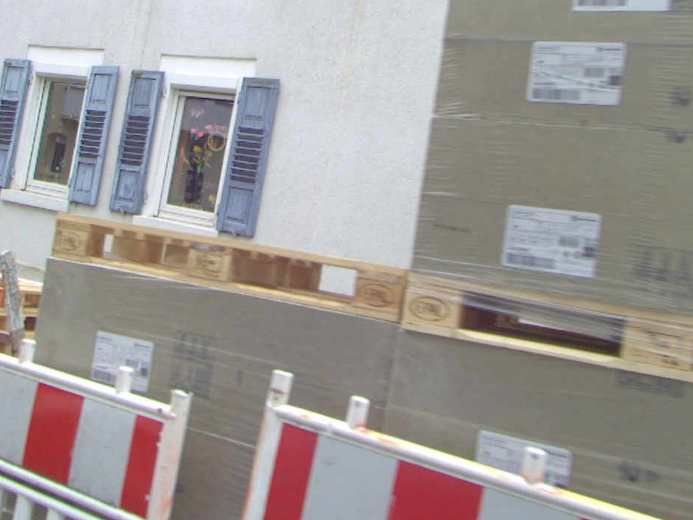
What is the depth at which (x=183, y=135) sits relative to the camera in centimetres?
790

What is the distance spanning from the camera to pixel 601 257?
1792 millimetres

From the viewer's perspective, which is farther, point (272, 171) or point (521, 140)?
point (272, 171)

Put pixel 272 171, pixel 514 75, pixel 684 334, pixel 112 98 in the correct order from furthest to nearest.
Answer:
pixel 112 98, pixel 272 171, pixel 514 75, pixel 684 334

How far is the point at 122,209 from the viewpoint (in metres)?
7.75

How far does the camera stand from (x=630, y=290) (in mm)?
1797

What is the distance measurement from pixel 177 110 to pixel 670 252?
263 inches

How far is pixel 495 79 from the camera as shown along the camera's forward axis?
191 cm

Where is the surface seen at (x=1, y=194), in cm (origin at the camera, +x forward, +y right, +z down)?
(854, -419, -77)

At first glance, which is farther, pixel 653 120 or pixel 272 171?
pixel 272 171

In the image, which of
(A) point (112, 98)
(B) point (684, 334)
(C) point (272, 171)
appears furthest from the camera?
(A) point (112, 98)

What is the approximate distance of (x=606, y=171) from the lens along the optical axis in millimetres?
1801

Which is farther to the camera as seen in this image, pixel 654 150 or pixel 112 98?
pixel 112 98

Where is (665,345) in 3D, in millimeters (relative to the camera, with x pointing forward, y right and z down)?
(1778, 729, 186)

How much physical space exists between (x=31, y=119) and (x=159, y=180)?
211 centimetres

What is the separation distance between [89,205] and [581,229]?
22.7 ft

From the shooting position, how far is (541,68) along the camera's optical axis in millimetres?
1891

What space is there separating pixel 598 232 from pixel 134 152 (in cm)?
672

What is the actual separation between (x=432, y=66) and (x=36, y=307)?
3861 millimetres

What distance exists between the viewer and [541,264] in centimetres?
187

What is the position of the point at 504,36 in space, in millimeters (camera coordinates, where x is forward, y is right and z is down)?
(1911, 404, -556)

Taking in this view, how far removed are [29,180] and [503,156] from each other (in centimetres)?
795

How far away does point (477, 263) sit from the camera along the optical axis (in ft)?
6.26
